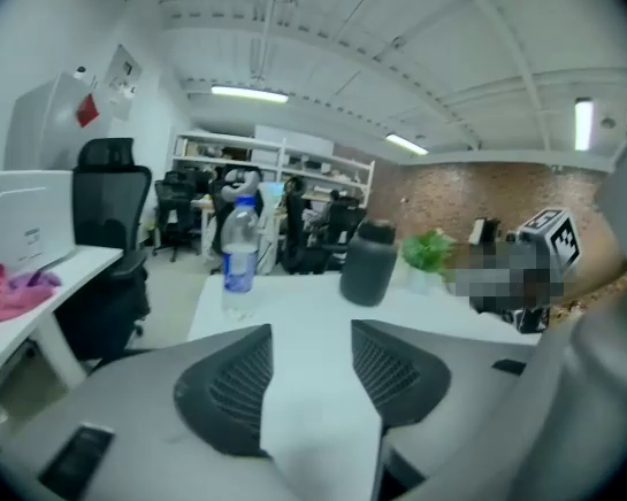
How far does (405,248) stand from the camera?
494 mm

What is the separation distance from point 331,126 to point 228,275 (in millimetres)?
4326

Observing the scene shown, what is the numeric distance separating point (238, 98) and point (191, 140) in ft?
4.206

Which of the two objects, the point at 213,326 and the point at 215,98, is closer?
the point at 213,326

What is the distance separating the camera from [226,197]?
3.891 feet

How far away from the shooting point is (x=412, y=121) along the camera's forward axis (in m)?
2.710

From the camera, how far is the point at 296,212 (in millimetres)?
1383

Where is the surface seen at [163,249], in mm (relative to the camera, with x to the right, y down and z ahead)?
(-2227, 34, 2096)

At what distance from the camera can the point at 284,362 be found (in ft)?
0.843

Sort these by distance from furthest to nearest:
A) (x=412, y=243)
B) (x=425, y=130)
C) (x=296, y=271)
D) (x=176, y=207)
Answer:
(x=425, y=130) → (x=176, y=207) → (x=296, y=271) → (x=412, y=243)

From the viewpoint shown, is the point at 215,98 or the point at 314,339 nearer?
the point at 314,339

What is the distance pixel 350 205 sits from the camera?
2.230m

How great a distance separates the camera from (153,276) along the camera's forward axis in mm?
1501

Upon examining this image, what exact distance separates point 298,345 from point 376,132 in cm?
445.2

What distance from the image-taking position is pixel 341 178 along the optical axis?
341.6cm

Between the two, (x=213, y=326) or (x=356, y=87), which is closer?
(x=213, y=326)

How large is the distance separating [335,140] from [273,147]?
5.681ft

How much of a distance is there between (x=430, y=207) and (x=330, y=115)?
10.702 ft

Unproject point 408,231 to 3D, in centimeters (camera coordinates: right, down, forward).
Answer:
(266.0, -49.4, 448.7)

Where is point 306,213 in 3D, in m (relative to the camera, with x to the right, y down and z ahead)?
(-0.129, -0.712, 3.236)

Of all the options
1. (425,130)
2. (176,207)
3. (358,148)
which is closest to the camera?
(176,207)

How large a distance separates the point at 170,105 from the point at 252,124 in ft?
6.097

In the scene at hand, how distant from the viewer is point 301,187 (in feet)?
4.540
